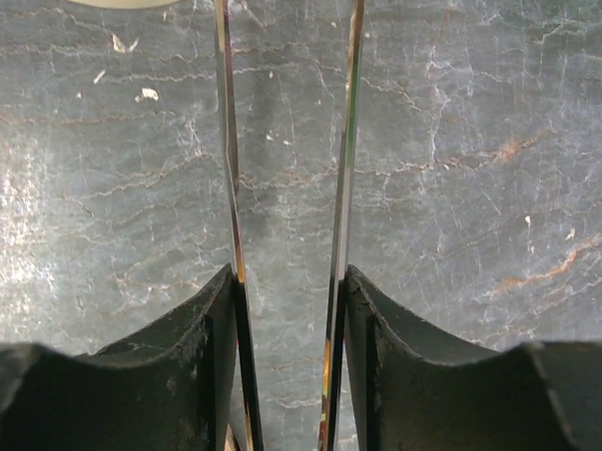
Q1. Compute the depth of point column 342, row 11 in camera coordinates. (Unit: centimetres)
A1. Its depth is about 21.4 centimetres.

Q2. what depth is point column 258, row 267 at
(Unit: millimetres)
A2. Around 230 millimetres.

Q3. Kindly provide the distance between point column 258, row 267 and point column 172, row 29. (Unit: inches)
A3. The distance is about 5.2 inches.

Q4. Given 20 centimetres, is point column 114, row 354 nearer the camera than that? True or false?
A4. True

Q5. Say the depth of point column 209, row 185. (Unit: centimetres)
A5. I'd estimate 21.1 centimetres.

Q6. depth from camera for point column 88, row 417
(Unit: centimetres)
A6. Depth: 3.9 centimetres.

